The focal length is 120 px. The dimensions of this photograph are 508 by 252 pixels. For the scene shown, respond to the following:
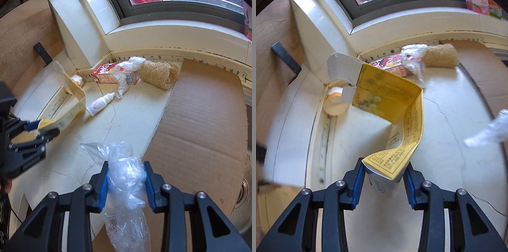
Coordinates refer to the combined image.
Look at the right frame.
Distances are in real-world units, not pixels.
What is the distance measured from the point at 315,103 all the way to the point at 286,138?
0.354 feet

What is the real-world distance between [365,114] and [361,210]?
17.3 centimetres

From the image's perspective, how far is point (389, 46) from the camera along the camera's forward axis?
0.897 feet

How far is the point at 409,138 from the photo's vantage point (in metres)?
0.120

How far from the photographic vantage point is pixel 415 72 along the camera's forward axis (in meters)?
0.212

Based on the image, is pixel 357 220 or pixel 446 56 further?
pixel 446 56

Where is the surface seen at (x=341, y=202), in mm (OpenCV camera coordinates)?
(-25, 47, 60)

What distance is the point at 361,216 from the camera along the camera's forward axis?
0.145 metres

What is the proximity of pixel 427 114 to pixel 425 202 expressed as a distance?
0.486 feet

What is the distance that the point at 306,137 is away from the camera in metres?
0.187

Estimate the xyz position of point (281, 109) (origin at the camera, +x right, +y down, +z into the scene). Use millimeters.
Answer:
(-159, -29, 138)

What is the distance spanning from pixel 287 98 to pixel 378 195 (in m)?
0.216

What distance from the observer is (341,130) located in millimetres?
236

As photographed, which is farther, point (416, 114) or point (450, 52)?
point (450, 52)

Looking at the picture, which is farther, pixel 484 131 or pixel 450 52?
pixel 450 52

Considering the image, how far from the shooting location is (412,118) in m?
0.132

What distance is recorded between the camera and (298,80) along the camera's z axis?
18.0cm
